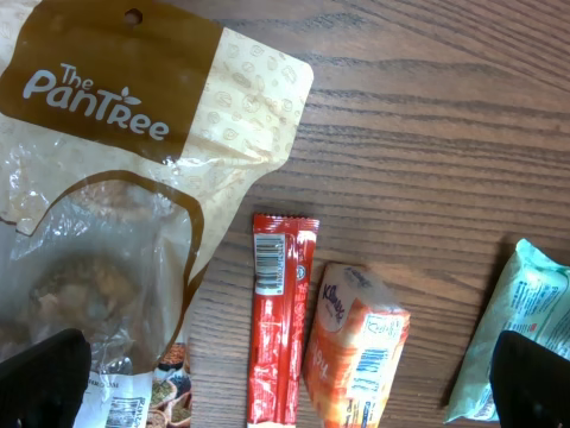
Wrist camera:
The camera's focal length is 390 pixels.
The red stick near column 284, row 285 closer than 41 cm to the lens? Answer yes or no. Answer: Yes.
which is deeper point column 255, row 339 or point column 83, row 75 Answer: Point column 255, row 339.
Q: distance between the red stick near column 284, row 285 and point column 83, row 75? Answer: 13.0 cm.
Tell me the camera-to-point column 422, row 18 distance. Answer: 19.2 cm.
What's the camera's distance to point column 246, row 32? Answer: 17.6 cm.
